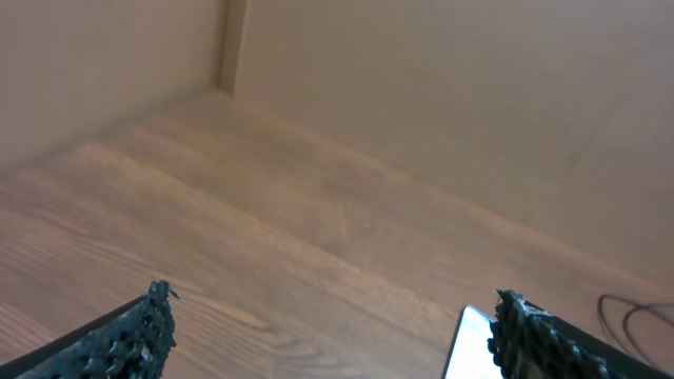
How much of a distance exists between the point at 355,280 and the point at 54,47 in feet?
1.931

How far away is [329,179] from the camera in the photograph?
2.429ft

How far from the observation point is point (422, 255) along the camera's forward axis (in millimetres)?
635

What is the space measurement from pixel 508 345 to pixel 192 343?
0.399 meters

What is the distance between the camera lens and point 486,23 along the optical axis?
2.191 feet

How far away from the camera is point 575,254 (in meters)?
0.789

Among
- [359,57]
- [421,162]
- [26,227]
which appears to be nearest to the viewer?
[26,227]

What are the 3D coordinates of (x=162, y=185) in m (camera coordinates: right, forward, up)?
(-0.301, 0.584, 0.007)

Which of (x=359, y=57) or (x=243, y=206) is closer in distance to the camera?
(x=243, y=206)

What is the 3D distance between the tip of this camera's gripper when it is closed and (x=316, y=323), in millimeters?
398

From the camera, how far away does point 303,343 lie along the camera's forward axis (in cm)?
43.5

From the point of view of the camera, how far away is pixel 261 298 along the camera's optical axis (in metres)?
0.470

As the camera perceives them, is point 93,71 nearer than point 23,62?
No

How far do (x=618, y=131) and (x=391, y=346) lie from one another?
2.082 feet

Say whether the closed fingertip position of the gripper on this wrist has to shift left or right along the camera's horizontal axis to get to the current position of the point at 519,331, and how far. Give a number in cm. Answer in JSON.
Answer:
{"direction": "right", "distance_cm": 4.6}

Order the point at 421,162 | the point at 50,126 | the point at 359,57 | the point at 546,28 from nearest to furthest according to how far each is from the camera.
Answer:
the point at 50,126 → the point at 546,28 → the point at 359,57 → the point at 421,162

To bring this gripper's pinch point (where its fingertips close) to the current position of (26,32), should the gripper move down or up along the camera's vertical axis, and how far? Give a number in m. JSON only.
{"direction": "up", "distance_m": 0.257}

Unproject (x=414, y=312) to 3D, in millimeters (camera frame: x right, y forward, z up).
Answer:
(117, 525, -188)

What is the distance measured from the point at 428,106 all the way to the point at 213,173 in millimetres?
487

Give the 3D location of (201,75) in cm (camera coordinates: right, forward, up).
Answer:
(-34.8, 86.9, 29.3)

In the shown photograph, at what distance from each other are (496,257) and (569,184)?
0.257 metres

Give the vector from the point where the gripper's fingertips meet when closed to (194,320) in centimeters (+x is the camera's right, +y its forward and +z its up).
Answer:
(-17.6, 32.4, -12.7)

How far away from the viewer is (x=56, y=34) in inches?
20.22

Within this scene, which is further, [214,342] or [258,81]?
[258,81]

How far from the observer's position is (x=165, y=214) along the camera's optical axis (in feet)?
1.766

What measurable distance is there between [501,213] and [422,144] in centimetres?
26.1

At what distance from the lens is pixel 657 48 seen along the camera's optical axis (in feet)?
1.987
